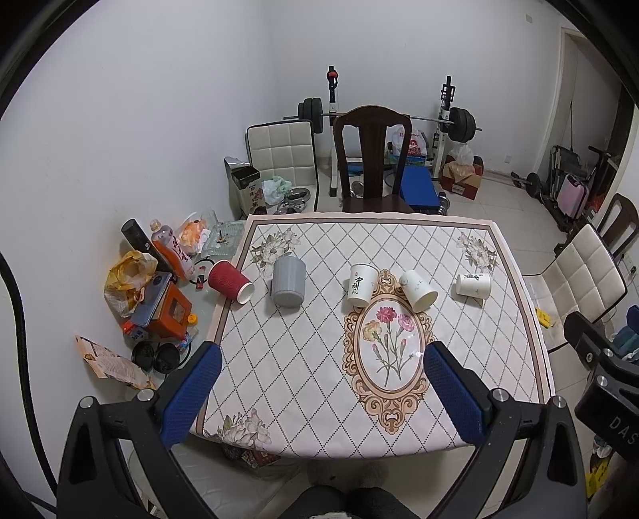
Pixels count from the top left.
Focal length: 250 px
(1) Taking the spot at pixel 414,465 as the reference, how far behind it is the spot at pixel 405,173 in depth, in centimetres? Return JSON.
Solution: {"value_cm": 98.1}
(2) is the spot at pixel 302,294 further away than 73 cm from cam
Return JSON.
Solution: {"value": false}
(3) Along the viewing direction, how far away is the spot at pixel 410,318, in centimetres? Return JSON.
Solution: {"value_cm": 55.4}
